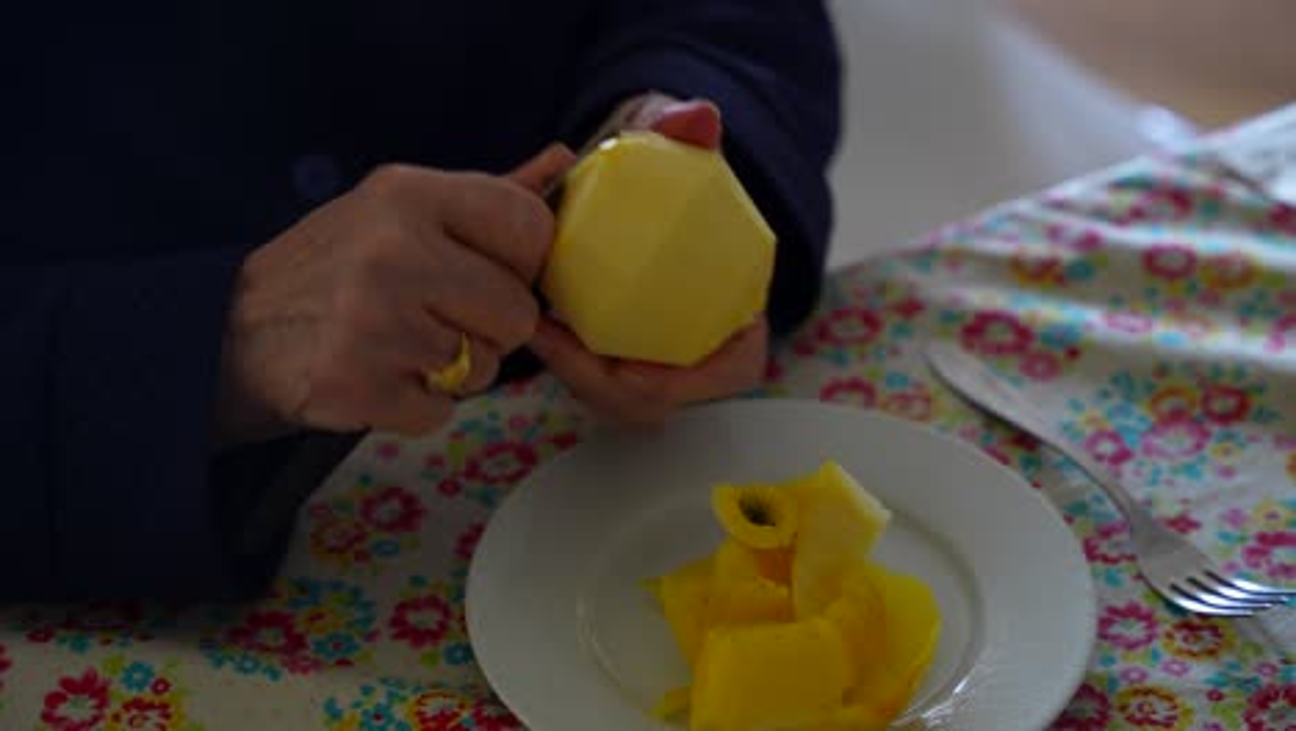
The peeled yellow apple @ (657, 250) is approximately 8.1 centimetres in width.
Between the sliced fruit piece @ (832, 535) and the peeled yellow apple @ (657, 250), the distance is 11.2 centimetres.
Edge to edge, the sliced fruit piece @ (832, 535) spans 2.5 centimetres.
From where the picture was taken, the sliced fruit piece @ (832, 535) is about 71.7 centimetres away.
